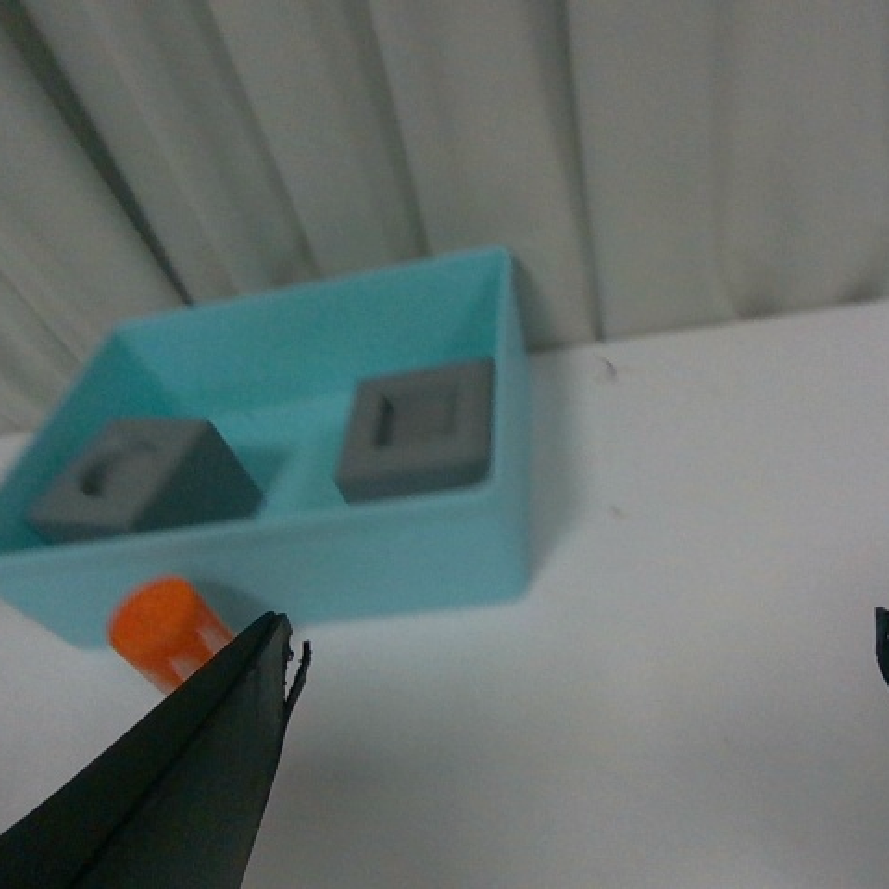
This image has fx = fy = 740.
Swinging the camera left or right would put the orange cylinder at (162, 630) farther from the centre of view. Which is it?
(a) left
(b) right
b
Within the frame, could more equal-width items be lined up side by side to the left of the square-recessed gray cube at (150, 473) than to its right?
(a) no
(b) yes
a
